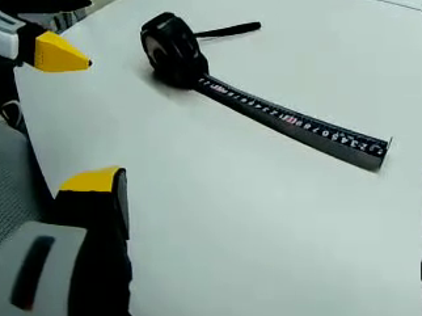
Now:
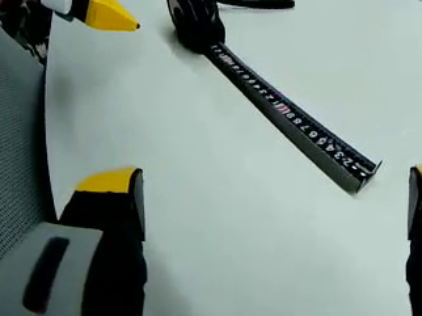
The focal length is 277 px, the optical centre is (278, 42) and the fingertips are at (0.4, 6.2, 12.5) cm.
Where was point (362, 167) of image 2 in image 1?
[378, 146]
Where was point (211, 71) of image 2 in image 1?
[204, 102]
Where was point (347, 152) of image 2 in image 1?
[360, 139]
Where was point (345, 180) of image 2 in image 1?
[365, 161]
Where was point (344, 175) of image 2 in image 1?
[363, 157]
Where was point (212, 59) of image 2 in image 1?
[204, 91]
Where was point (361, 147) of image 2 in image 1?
[368, 133]
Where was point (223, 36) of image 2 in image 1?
[206, 67]
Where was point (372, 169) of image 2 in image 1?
[385, 146]
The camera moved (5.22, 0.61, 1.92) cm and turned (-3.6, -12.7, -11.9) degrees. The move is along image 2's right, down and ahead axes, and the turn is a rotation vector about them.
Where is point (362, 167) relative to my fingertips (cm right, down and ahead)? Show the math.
In image 1: (378, 146)
Lens distortion: large, but it mostly cancels out here
Corrected for the turn = (378, 146) rotated by (3.6, 12.7, 11.9) degrees = (426, 162)
Parallax in x = 426 - 362 = 64 px
Pixels from centre = 426 - 278 = 148 px
Depth = (focal length * move right - pixels from centre * move ahead) / parallax = (277 * 5.22 - 148 * 1.92) / 64 = (1445.94 - 284.16) / 64 = 1161.78 / 64 = 18.2 cm
Right of the camera ≈ 6.2 cm
Down from the camera ≈ 9.1 cm
From the fingertips = (right, down, depth) - fingertips = (6.2, 9.1, 18.2) - (0.4, 6.2, 12.5) = (5.8, 2.9, 5.7) cm
Between the fingers? no
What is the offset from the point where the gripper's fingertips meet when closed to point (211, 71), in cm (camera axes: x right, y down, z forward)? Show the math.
In image 1: (204, 102)
Lens distortion: small
Corrected for the turn = (204, 102) rotated by (3.6, 12.7, 11.9) degrees = (259, 73)
Parallax in x = 259 - 211 = 48 px
Pixels from centre = 259 - 278 = -19 px
Depth = (focal length * move right - pixels from centre * move ahead) / parallax = (277 * 5.22 - (-19) * 1.92) / 48 = (1445.94 - (-36.48)) / 48 = 1482.42 / 48 = 30.9 cm
Right of the camera ≈ -7.7 cm
Down from the camera ≈ 3.4 cm
From the fingertips = (right, down, depth) - fingertips = (-7.7, 3.4, 30.9) - (0.4, 6.2, 12.5) = (-8.1, -2.8, 18.4) cm
Between the fingers? no
